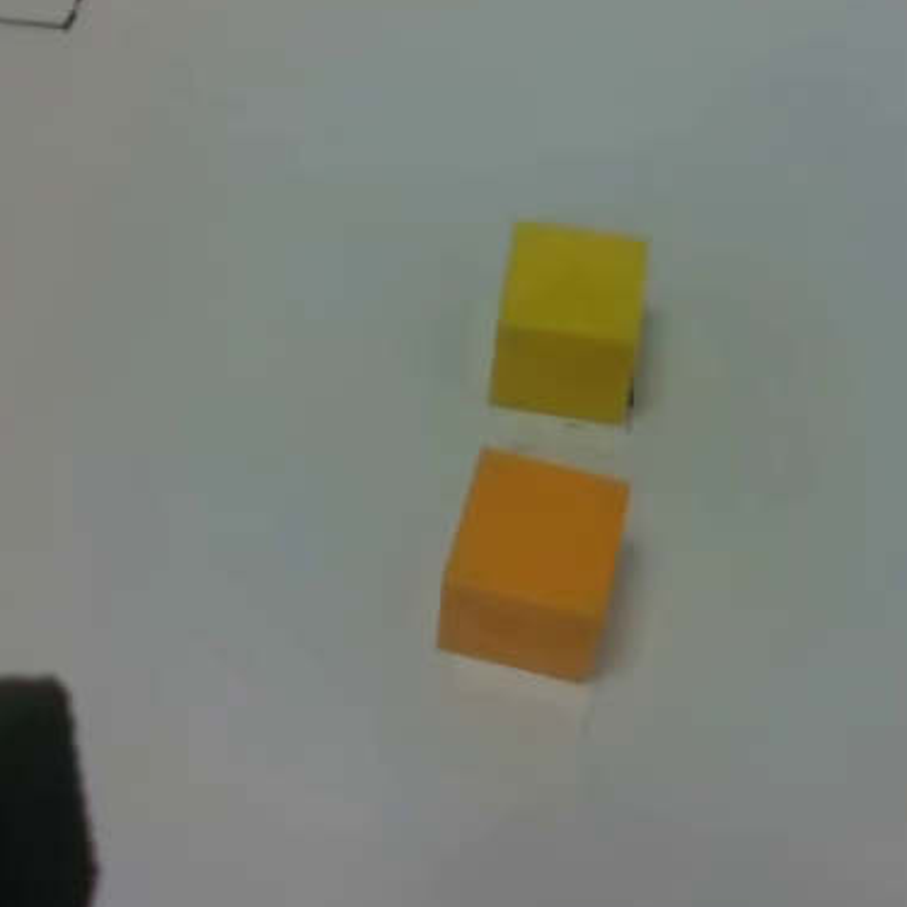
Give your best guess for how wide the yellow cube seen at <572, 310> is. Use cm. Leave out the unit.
3.9
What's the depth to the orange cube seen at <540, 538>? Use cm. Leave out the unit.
36.9
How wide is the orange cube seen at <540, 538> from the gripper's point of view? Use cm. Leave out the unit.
4.0
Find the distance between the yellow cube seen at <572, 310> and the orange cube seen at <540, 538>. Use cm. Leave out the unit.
7.3
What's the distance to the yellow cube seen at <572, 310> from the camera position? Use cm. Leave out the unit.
41.2
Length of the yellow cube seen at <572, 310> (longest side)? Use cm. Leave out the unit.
5.5
